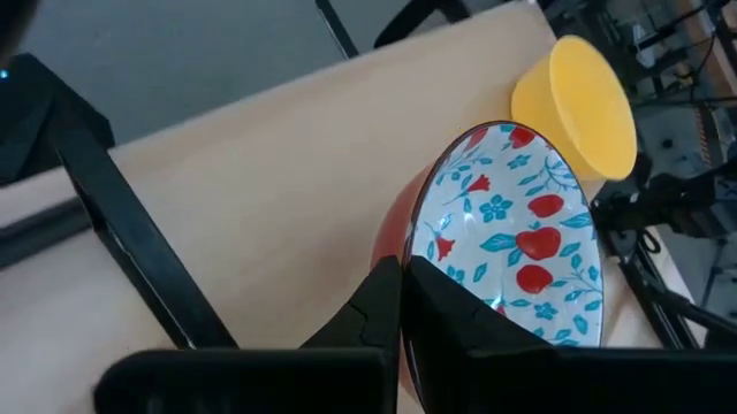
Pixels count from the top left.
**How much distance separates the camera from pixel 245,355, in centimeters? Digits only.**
3.5

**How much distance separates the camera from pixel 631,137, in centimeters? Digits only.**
30.9

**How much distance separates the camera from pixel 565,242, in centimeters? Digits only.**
16.1

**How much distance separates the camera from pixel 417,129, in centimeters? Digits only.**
24.2

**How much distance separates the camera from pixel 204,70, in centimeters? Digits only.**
121.1

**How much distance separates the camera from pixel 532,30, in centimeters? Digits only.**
35.5

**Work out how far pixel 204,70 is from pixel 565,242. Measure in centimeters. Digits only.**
131.2

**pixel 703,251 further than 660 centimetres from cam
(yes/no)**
no

